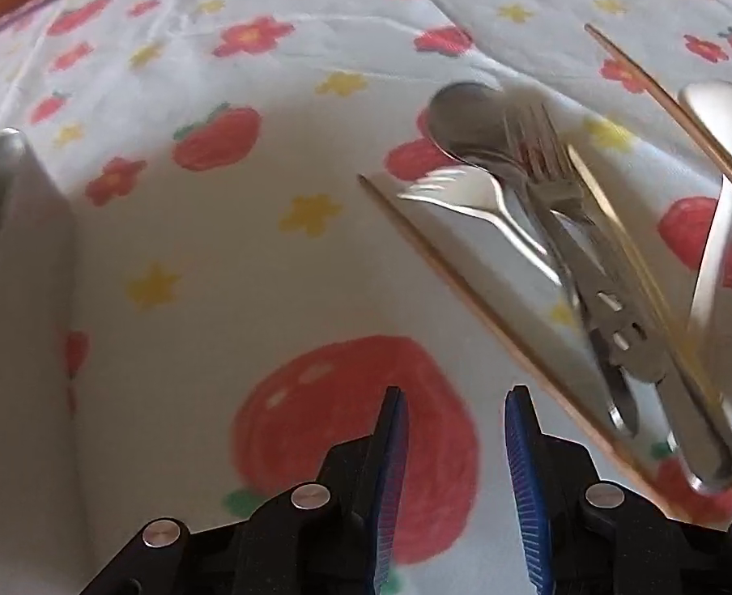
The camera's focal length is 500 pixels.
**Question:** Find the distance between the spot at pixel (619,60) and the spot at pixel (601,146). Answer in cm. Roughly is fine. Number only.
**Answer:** 9

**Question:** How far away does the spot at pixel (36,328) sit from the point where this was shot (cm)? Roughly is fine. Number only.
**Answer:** 16

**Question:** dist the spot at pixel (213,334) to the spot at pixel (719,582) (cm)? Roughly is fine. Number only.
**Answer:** 17

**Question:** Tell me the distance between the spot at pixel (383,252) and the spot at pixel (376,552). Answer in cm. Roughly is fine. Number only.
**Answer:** 13

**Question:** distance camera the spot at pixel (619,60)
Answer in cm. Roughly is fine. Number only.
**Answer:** 25

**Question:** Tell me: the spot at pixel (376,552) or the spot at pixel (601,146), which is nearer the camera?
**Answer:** spot at pixel (376,552)

